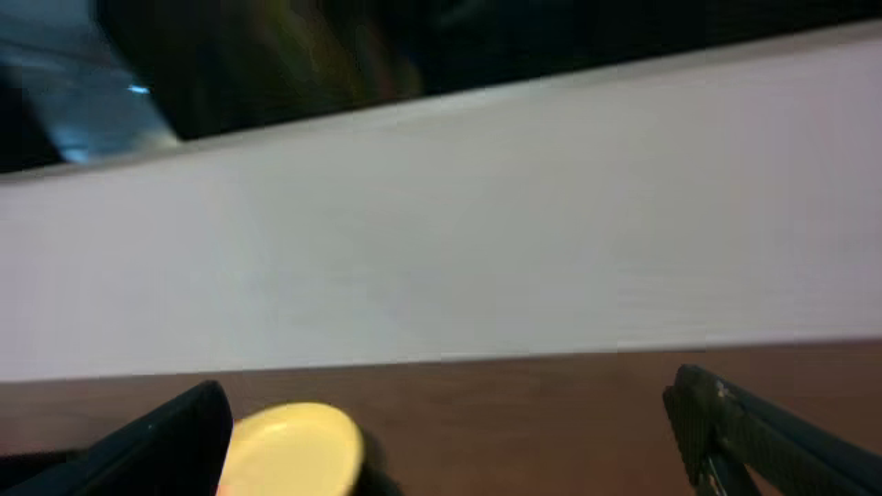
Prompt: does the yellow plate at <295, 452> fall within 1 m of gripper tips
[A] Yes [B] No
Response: A

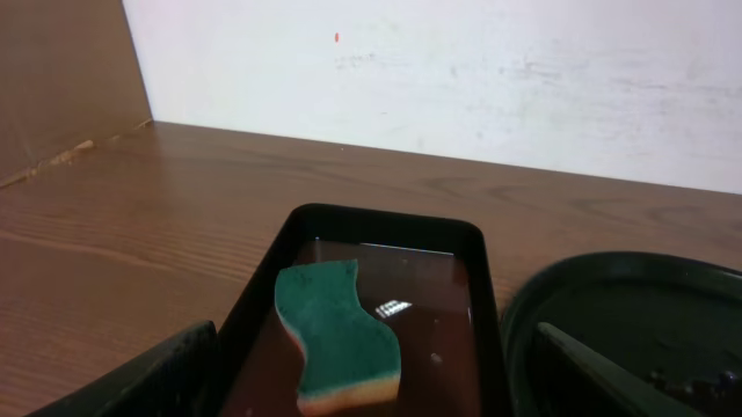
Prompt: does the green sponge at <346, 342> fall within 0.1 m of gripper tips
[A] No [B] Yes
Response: A

